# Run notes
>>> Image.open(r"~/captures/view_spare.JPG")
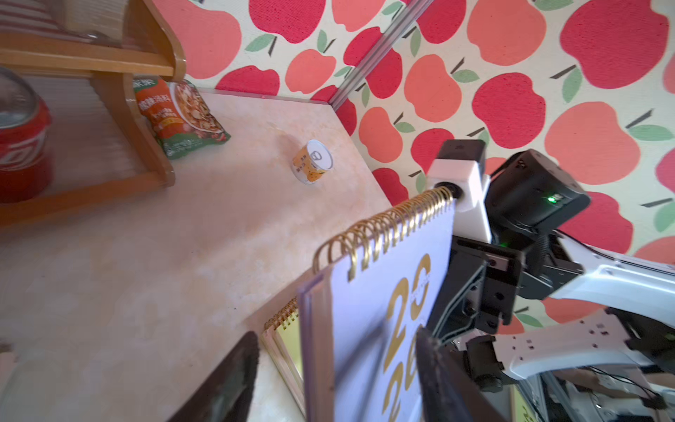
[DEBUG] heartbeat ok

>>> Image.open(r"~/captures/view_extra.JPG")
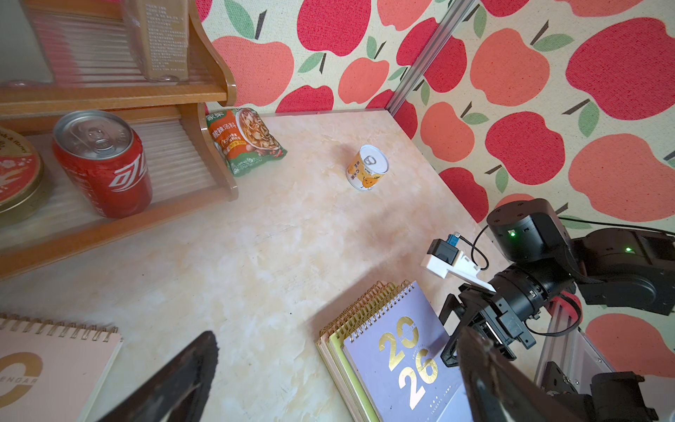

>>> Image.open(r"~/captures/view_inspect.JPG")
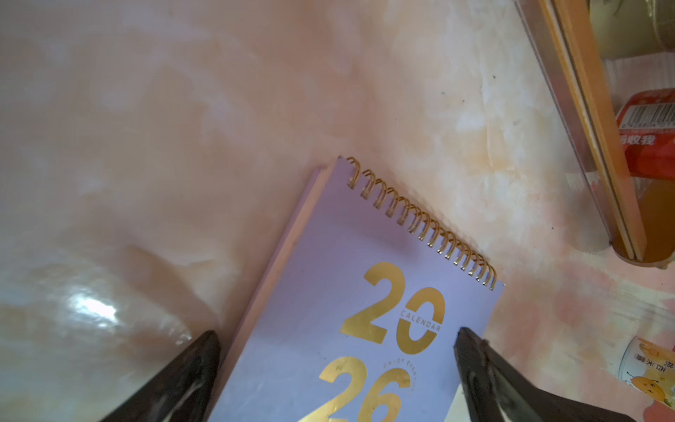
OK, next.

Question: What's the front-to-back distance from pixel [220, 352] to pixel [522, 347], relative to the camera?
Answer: Depth difference is 12.0 cm.

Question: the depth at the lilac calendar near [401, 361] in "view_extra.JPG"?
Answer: Roughly 29.8 cm.

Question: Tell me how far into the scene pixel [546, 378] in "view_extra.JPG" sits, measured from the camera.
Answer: 46.9 cm or so.

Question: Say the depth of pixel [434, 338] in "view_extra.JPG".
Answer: 33.1 cm or so.

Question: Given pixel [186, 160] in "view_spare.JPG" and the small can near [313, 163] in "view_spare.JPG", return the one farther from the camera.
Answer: The more distant is the small can near [313, 163] in "view_spare.JPG".

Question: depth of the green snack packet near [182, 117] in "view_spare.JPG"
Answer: 36.8 cm from the camera.

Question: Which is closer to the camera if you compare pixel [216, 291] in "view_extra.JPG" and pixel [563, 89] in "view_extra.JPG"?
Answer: Pretty sure it's pixel [216, 291] in "view_extra.JPG".

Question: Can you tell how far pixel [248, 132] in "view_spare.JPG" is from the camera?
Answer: Looks like 49.0 cm.

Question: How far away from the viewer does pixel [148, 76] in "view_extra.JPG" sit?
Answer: Approximately 23.0 cm.

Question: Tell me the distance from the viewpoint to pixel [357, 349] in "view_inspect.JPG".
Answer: I'd say 12.2 cm.

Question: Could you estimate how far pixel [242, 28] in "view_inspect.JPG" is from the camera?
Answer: Around 8.3 cm.

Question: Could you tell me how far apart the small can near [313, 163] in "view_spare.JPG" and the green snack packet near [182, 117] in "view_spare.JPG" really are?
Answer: Roughly 23.6 cm in a straight line.

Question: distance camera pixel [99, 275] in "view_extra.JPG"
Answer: Looks like 26.2 cm.

